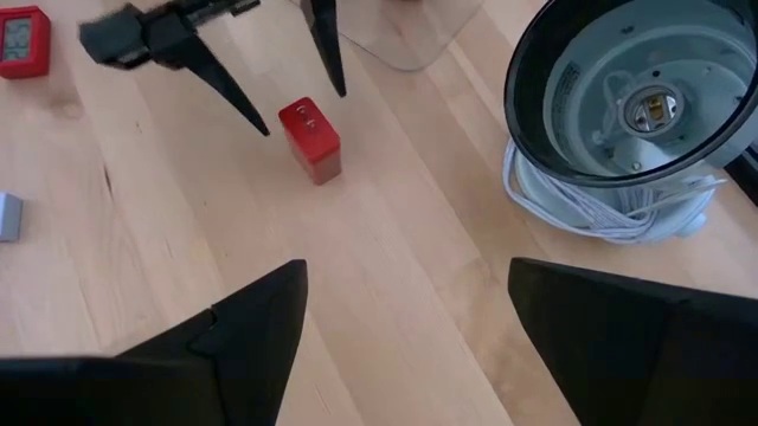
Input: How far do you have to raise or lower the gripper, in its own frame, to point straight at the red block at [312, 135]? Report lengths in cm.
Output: Up 1.1 cm.
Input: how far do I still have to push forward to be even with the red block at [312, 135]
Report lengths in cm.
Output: 18.0 cm.
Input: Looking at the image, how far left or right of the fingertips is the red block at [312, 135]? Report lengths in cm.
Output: Left 5.8 cm.
